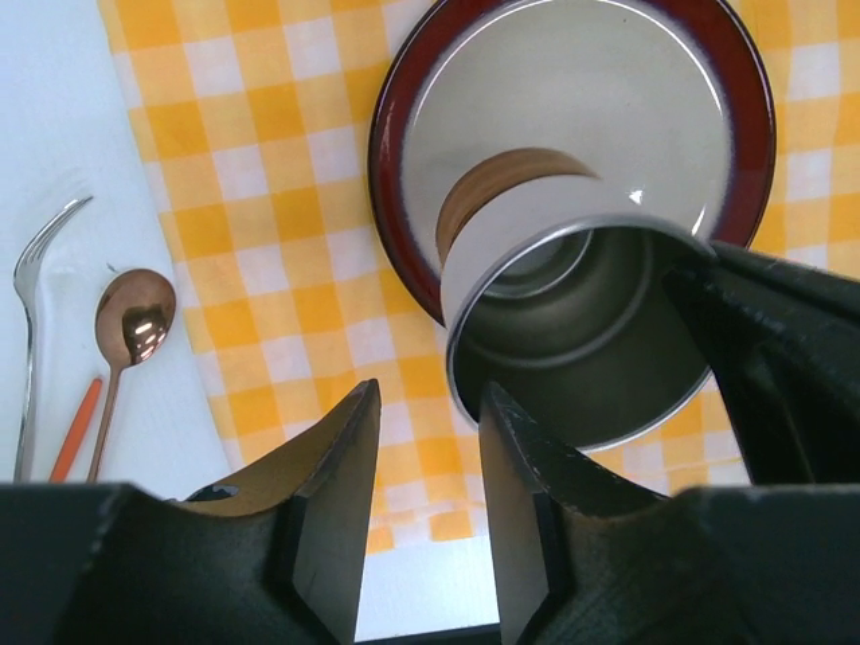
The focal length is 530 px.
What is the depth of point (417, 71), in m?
0.253
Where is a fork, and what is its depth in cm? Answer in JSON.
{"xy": [28, 265], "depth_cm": 28.8}
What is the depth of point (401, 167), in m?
0.269
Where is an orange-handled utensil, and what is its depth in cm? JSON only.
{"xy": [75, 436], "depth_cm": 31.1}
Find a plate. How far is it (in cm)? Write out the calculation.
Pixel: (649, 90)
Edge pixels: (370, 178), (766, 79)
Span in the image = √((766 − 370)² + (178 − 79)²) = 408 px
Physical span ≈ 20.0 cm
Distance = focal length × physical span ÷ span in the image = 530 × 20.0 ÷ 408 = 26.0 cm
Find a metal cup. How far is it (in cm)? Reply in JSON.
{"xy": [559, 315], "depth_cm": 19.8}
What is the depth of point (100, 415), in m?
0.310
